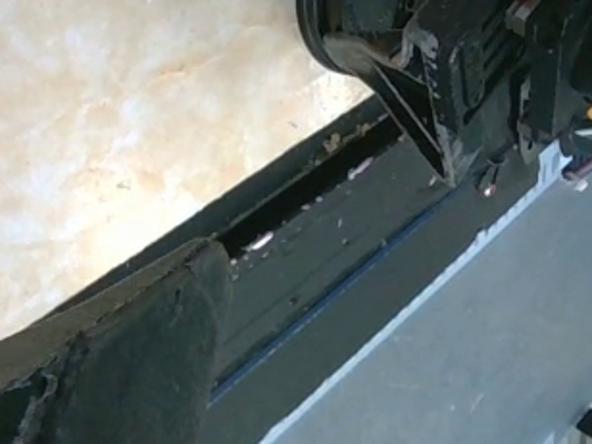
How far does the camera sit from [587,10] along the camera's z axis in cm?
23.3

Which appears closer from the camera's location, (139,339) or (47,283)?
(139,339)

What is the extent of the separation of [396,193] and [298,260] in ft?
0.225

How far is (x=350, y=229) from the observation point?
42.7cm

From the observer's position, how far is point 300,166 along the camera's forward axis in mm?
387

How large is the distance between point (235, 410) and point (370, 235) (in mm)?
108

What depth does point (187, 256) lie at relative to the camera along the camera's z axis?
0.138 metres

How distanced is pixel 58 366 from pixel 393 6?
27.9cm

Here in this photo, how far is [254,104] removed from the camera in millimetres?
346

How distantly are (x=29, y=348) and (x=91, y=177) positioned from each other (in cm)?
21.2

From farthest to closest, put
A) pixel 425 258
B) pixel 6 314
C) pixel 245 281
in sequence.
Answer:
pixel 425 258 → pixel 245 281 → pixel 6 314

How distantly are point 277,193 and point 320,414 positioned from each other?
0.497 ft

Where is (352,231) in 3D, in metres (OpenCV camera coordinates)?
(0.030, 0.005, 0.428)

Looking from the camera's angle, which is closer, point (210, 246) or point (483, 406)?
point (210, 246)

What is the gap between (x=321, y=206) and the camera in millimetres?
404

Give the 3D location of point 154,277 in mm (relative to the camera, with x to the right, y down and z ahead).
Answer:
(-19, 8, 126)

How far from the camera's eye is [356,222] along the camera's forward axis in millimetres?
429

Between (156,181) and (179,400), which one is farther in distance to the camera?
(156,181)

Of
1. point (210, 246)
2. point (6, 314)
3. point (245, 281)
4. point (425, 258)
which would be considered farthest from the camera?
point (425, 258)

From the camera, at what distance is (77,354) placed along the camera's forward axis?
0.330 feet

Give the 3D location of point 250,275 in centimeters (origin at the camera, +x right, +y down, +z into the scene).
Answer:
(-1.9, 2.4, 39.0)

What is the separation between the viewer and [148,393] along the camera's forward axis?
12.1 centimetres

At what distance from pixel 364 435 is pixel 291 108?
245mm
